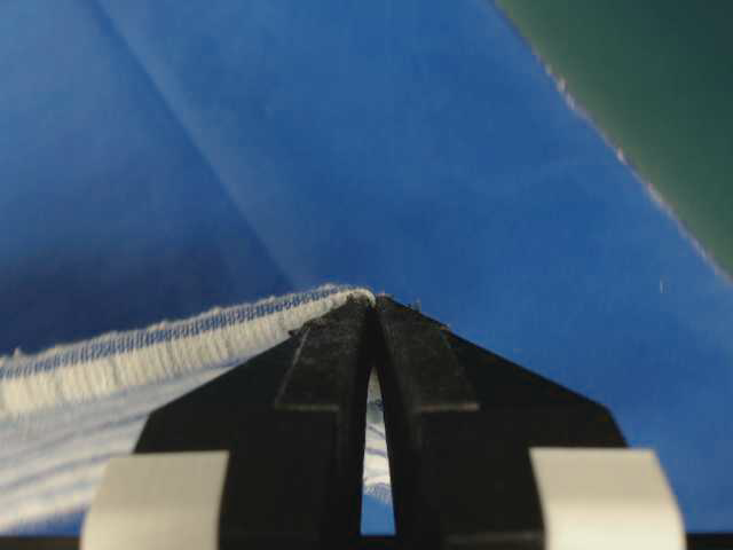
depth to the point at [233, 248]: 34.8 centimetres
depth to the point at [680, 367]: 32.7 centimetres
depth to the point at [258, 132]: 37.0 centimetres
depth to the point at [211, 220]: 35.3 centimetres
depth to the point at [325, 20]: 39.4 centimetres
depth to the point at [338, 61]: 38.5 centimetres
